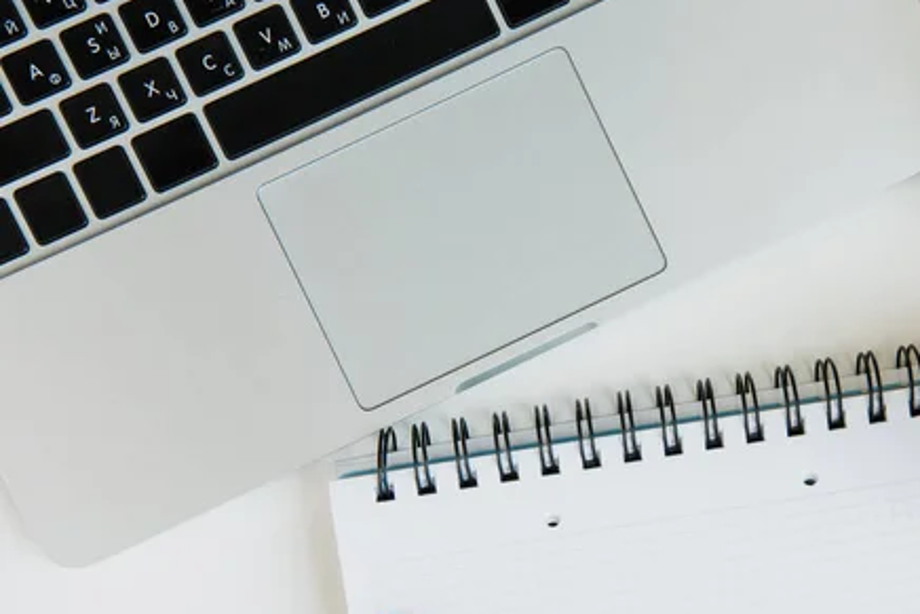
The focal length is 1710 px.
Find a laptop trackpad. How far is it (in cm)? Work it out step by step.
Position in the image: (463, 228)
Edge pixels: (311, 300), (615, 157)
Size in the image = sqrt((615 - 311)^2 + (300 - 157)^2) = 336 px
Physical size ≈ 10.3 cm
Distance = focal length * physical size / size in the image = 1710 * 10.3 / 336 = 52.4 cm
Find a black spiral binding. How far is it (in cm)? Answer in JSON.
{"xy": [672, 420], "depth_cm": 55.0}
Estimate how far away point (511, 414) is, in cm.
56.1
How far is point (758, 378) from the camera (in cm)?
56.2
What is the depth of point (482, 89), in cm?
51.7
